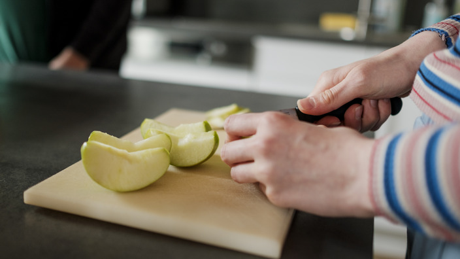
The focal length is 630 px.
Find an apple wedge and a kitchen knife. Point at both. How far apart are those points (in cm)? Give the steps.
Apple wedge: at (125, 161), depth ≈ 53.5 cm
Kitchen knife: at (337, 112), depth ≈ 63.5 cm
Gap in the image plane ≈ 20.0 cm
Depth gap = 63.5 - 53.5 = 10.0 cm
Distance = √(gap in the image plane² + depth gap²) = √(20.0² + 10.0²) = 22.4 cm
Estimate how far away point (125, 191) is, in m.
0.536
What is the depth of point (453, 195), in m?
0.442
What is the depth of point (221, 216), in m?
0.510
